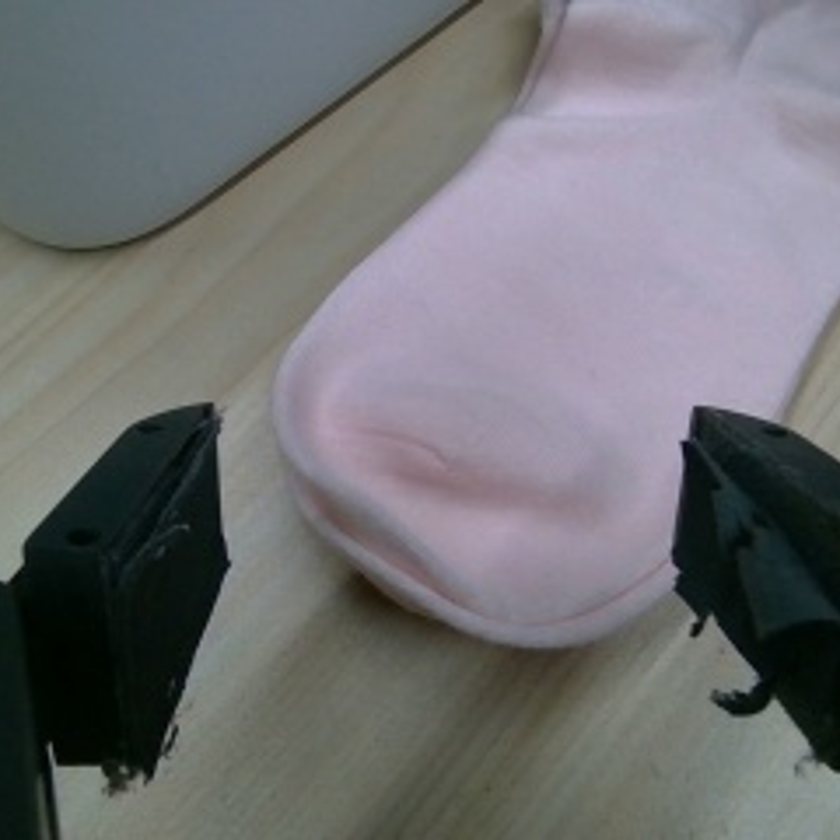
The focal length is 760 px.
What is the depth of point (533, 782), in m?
0.114
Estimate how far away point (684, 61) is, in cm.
16.7
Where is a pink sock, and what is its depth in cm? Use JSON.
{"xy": [603, 288], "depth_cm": 13.9}
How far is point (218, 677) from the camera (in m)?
0.122
